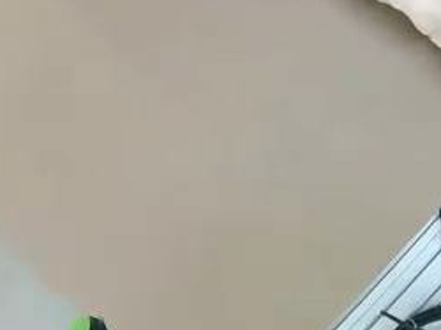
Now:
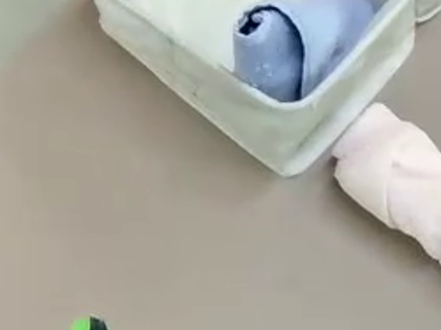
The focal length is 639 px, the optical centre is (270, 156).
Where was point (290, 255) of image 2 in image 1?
[278, 27]
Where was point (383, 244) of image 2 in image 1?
[373, 17]
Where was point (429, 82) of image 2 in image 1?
out of view
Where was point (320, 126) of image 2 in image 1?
out of view
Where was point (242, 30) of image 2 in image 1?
out of view
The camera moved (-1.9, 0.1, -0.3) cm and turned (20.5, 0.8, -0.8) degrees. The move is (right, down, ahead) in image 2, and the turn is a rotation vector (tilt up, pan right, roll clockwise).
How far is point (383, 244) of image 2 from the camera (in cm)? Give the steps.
Match in image 1: (373, 17)
Lens distortion: small
With the camera's turn undone = (373, 17) rotated by (-20.5, -0.8, 0.8) degrees = (363, 250)
Parallax in x = 363 − 383 = -20 px
Pixels from centre = 363 − 270 = 93 px
Depth = (focal length × move right − pixels from centre × move ahead) / parallax = (639 × (-1.9) − 93 × (-0.3)) / (-20) = (-1214.1 − (-27.9)) / (-20) = -1186.2 / (-20) = 59.3 cm
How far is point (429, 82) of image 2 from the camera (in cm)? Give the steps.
Match in image 1: out of view, so can't triangulate
Estimated depth ≈ 65.1 cm
